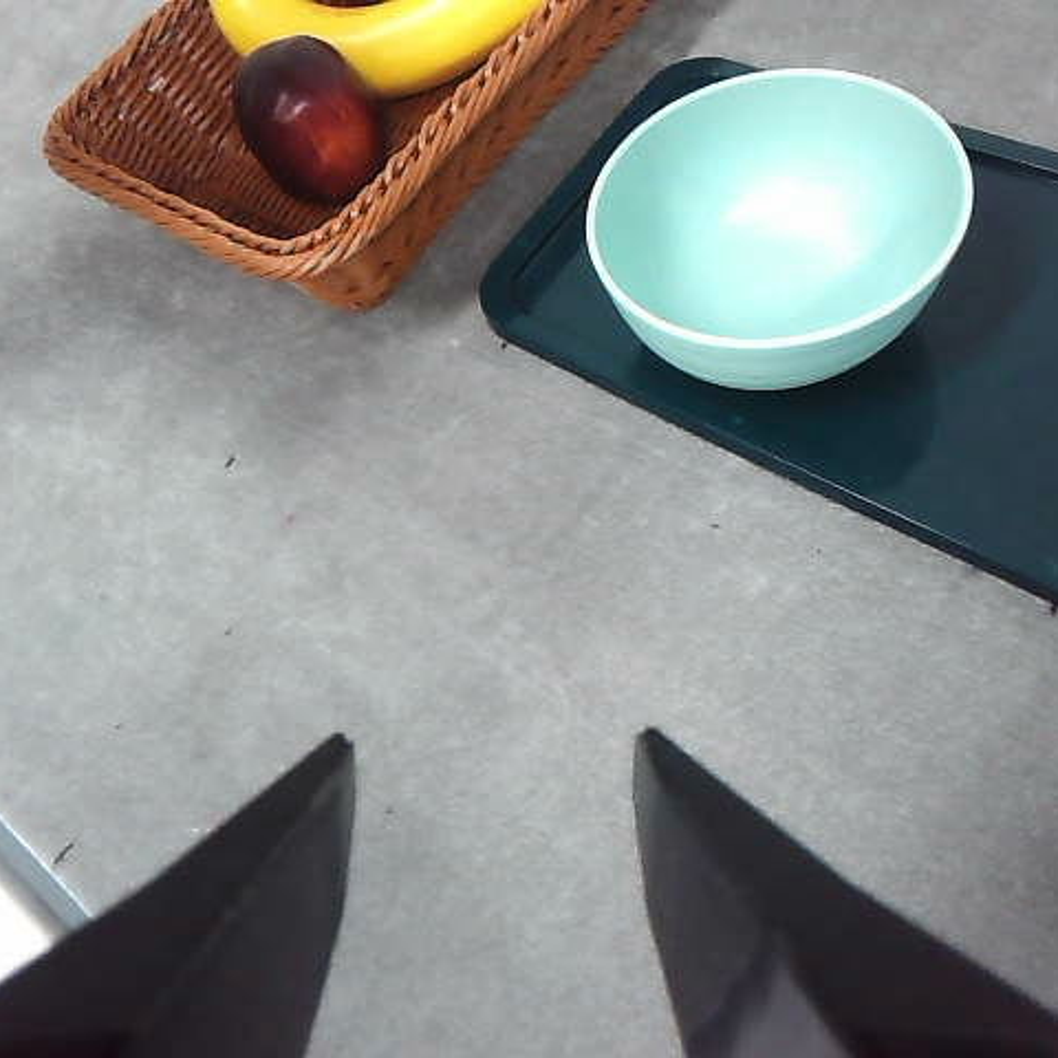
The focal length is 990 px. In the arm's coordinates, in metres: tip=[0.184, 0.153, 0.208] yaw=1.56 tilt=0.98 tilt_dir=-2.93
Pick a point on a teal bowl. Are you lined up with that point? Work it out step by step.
Teal bowl: at (781, 221)
Spot straight below the gripper: (689, 990)
Gap right in the image ≈ 0.063 m
Gap up in the image ≈ 0.258 m
Image right, in the arm's axes = (cos(yaw), sin(yaw)) = (cos(1.56), sin(1.56)) = (0.011, 1.000)
Image up, in the arm's axes = (-sin(yaw), cos(yaw)) = (-1.000, 0.011)
Move = gap right × image right + gap up × image up = 0.063 × (0.011, 1.000) + 0.258 × (-1.000, 0.011) = (-0.257, 0.066) m
Goal = tip + move = (0.184, 0.153) + (-0.257, 0.066) = (-0.073, 0.219) m
Length of the move = √((-0.257)² + 0.066²) = 0.265 m
Lined up (within 0.02 m)? 0.265 ≥ 0.02, so no
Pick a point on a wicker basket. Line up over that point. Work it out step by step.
Wicker basket: at (184, 168)
Spot straight below the gripper: (689, 990)
Gap right in the image ≈ -0.200 m
Gap up in the image ≈ 0.361 m
Image right, in the arm's axes = (cos(yaw), sin(yaw)) = (cos(1.56), sin(1.56)) = (0.011, 1.000)
Image up, in the arm's axes = (-sin(yaw), cos(yaw)) = (-1.000, 0.011)
Move = gap right × image right + gap up × image up = -0.200 × (0.011, 1.000) + 0.361 × (-1.000, 0.011) = (-0.363, -0.196) m
Goal = tip + move = (0.184, 0.153) + (-0.363, -0.196) = (-0.179, -0.043) m
Length of the move = √((-0.363)² + (-0.196)²) = 0.413 m
Lined up before the move (within 0.02 m)? 0.413 ≥ 0.02, so no
